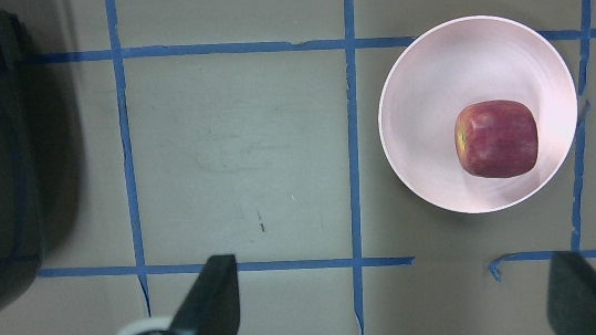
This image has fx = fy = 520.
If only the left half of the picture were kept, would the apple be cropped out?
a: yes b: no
a
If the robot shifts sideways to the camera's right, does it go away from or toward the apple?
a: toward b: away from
a
